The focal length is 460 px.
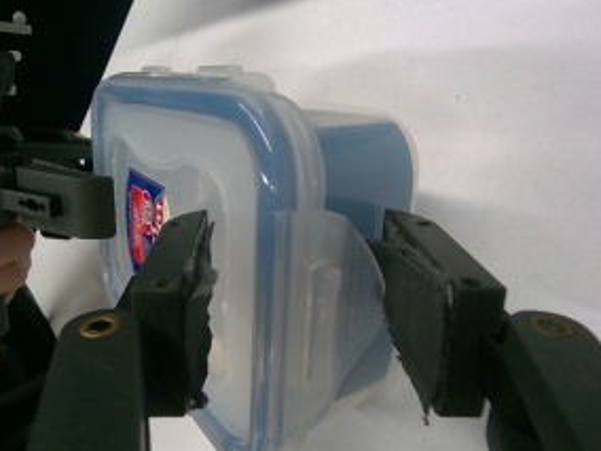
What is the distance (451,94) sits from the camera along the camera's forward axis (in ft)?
0.501

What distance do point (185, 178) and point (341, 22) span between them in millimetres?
127

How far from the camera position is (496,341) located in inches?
2.88

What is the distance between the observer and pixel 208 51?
0.941 feet

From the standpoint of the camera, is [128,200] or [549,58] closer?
[549,58]

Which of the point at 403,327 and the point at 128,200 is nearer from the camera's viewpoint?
the point at 403,327

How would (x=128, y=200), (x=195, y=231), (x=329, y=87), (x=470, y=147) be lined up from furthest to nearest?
(x=329, y=87) > (x=128, y=200) > (x=470, y=147) > (x=195, y=231)

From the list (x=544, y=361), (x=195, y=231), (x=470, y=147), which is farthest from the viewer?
(x=470, y=147)

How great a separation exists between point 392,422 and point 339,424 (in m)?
0.020

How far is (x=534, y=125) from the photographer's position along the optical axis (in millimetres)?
131

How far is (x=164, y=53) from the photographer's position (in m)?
0.338

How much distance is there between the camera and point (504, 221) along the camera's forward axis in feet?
0.426

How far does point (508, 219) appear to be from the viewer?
12.9 centimetres

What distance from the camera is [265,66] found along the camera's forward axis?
234 mm

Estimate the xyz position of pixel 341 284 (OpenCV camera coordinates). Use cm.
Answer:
(0.8, 1.1, 8.9)

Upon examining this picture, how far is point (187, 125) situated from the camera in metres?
0.108

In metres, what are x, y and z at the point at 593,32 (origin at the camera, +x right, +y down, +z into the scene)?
(0.077, -0.051, 0.128)

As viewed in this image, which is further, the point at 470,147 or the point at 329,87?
the point at 329,87

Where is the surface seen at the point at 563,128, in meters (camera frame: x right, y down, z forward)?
(0.068, -0.026, 0.126)

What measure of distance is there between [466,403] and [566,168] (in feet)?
0.248

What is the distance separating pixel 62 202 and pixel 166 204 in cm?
6.5

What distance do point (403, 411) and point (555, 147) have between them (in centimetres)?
8.2
